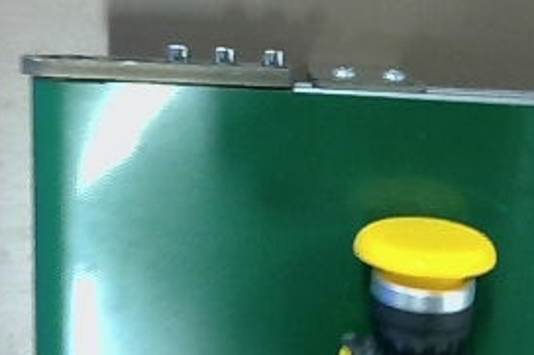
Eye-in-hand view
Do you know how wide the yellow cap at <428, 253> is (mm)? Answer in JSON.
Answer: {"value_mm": 22}
